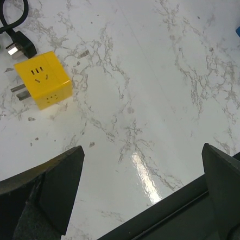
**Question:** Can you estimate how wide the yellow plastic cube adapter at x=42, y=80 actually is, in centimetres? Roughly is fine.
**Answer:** 6 cm.

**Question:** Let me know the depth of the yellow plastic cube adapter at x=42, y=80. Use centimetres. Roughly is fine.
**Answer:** 30 cm.

